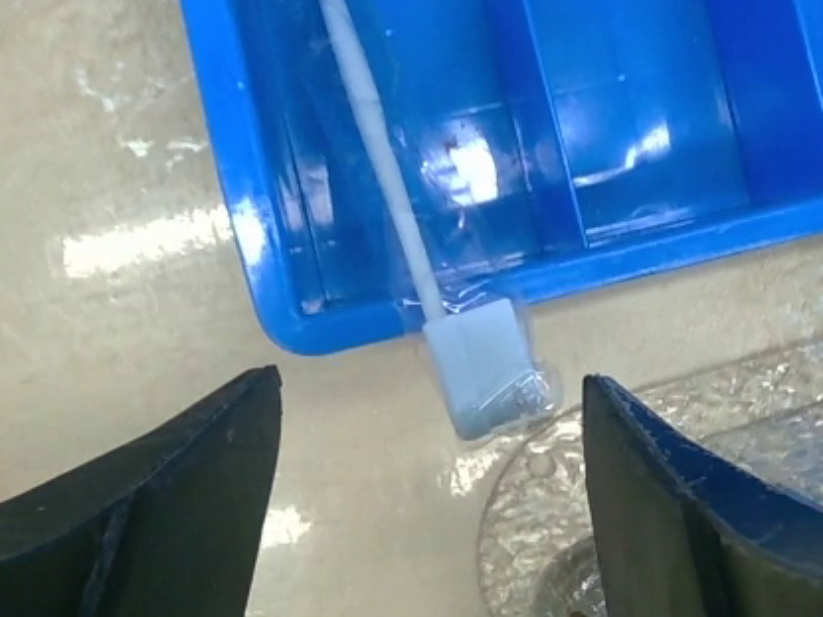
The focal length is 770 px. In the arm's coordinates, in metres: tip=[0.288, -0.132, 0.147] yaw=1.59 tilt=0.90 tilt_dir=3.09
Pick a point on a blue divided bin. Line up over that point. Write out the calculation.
Blue divided bin: pixel (721, 14)
Where the gripper would land: (424, 372)
Error right in the picture ≈ 0.110 m
Error up in the picture ≈ 0.121 m
Picture right, in the arm's axes = (cos(yaw), sin(yaw)) = (cos(1.59), sin(1.59)) = (-0.019, 1.000)
Picture up, in the arm's axes = (-sin(yaw), cos(yaw)) = (-1.000, -0.019)
Move = error right × picture right + error up × picture up = 0.110 × (-0.019, 1.000) + 0.121 × (-1.000, -0.019) = (-0.123, 0.108) m
New position = tip + move = (0.288, -0.132) + (-0.123, 0.108) = (0.165, -0.024) m
Length of the move = √((-0.123)² + 0.108²) = 0.164 m
Lined up already (within 0.02 m)? 0.164 ≥ 0.02, so no
